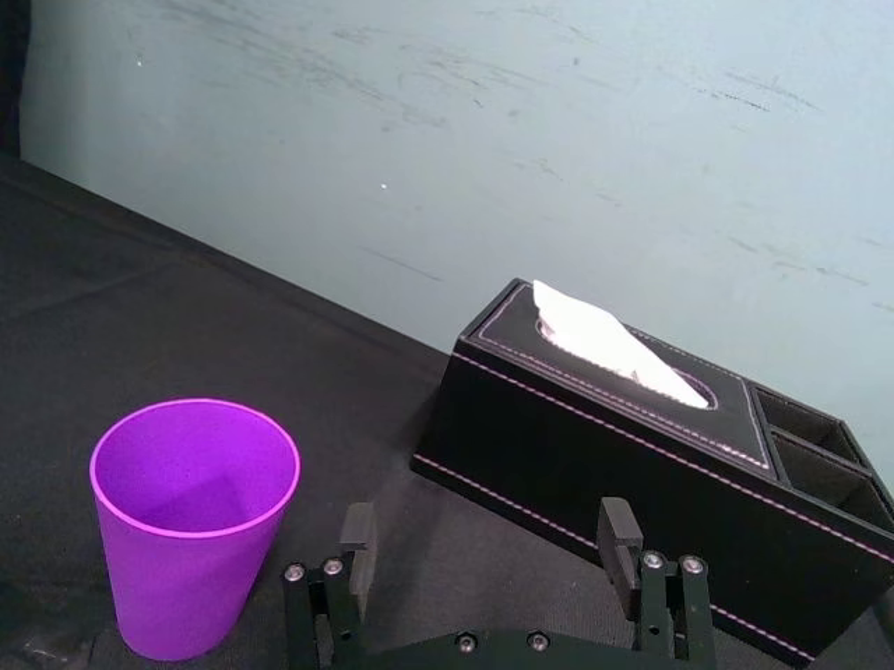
Hey, how wide's the purple cup seen at (x=193, y=478)? Use mm. Answer: 55
Determine the length of the purple cup seen at (x=193, y=478). Use mm. Answer: 90
Say the depth of the purple cup seen at (x=193, y=478). Use mm. Answer: 218
